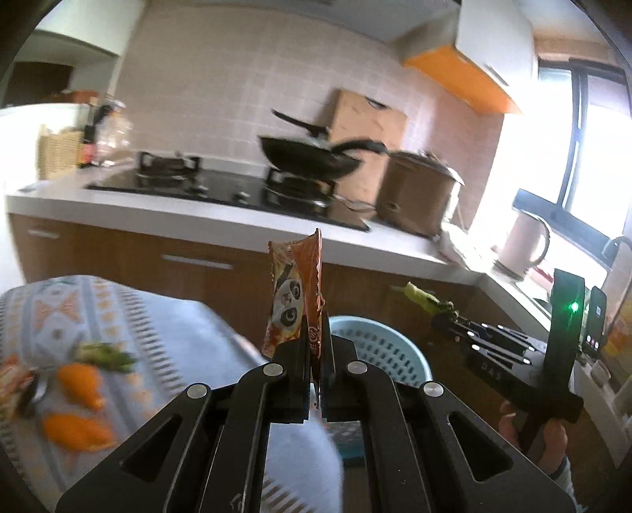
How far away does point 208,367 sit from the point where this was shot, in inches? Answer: Estimated at 10.3 inches.
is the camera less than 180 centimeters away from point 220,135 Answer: Yes
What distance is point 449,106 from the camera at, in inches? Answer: Estimated at 34.7 inches.
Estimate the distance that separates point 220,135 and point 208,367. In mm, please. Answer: I get 868 millimeters.
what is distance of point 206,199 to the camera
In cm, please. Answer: Maybe 45.5 centimeters.
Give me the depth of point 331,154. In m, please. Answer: 0.526 meters or so.
